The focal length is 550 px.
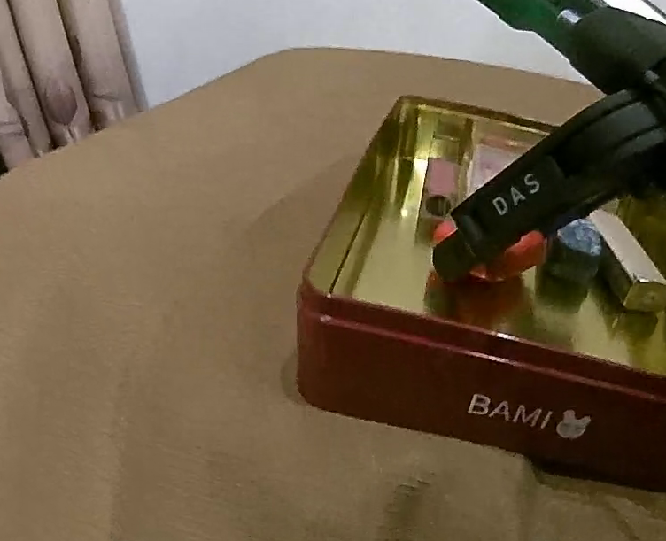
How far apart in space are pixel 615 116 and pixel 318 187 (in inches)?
9.54

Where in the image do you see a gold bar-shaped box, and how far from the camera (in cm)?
(636,266), 26.0 cm

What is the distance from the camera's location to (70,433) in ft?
0.709

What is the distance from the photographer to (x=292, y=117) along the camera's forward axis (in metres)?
0.481

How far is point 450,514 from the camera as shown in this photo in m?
0.170

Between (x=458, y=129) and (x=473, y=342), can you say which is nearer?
(x=473, y=342)

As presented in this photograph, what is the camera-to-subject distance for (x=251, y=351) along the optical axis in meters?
0.223

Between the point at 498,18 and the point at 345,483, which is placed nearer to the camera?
the point at 345,483

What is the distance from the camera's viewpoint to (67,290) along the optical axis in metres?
0.273

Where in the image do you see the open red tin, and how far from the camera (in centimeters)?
(520,389), 16.6 centimeters

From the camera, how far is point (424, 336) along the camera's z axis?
0.166 meters

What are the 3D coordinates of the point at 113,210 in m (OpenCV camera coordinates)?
(-0.138, -0.044, 0.329)

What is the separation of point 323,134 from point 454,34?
13.00 inches

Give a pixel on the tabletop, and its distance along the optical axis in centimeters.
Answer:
[129,353], 23.5 centimeters

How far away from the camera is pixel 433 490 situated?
174mm

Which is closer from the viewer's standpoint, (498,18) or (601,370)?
(601,370)

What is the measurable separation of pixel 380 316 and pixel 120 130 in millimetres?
365

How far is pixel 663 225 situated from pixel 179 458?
29.2 cm

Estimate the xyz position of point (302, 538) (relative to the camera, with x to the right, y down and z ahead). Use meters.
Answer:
(-0.011, 0.091, 0.171)

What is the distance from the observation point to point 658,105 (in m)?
0.113
